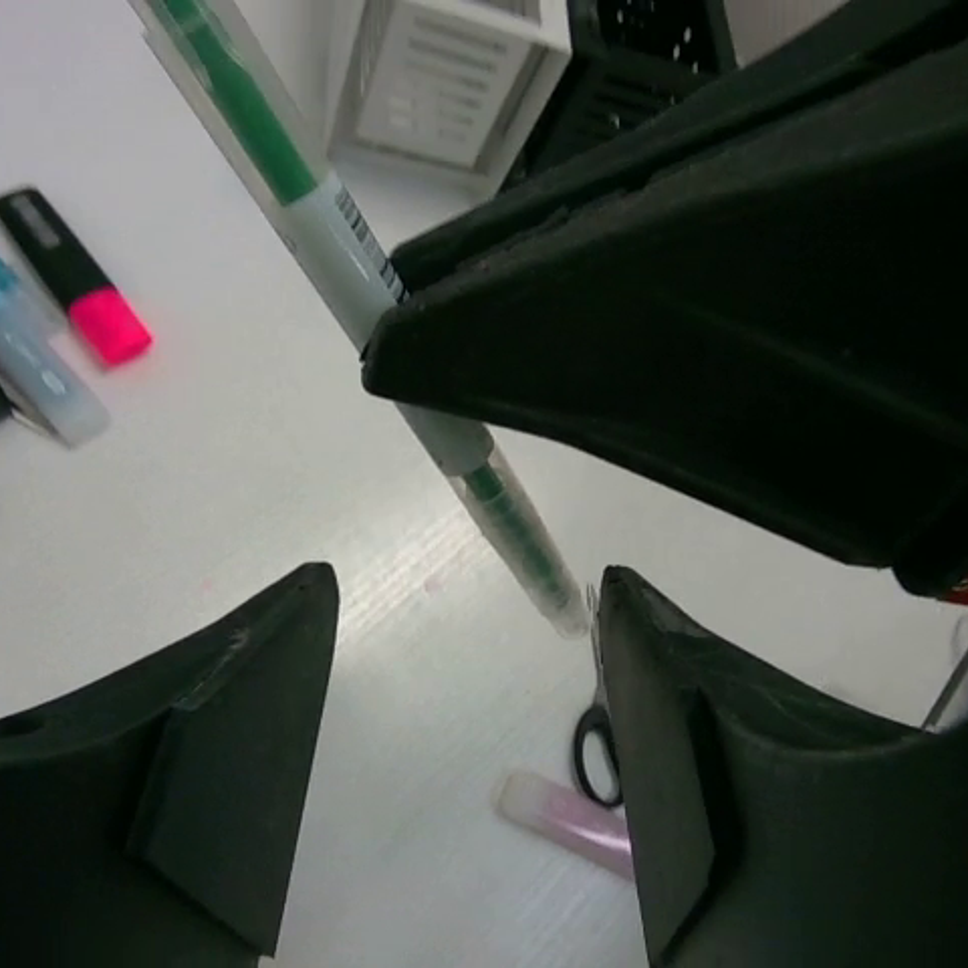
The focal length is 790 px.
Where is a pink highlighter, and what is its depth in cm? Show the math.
Pixel: (101, 317)
Opposite edges: (8, 192), (133, 358)
Apparent size = sqrt((133 - 8)^2 + (358 - 192)^2) = 208 px
Physical size ≈ 10.6 cm
Distance from the camera = focal length * physical size / apparent size = 790 * 10.6 / 208 = 40.3 cm
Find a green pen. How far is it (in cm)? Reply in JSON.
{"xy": [204, 45], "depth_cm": 7.6}
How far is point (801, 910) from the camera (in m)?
0.060
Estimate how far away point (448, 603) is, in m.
0.405
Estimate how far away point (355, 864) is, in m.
0.346
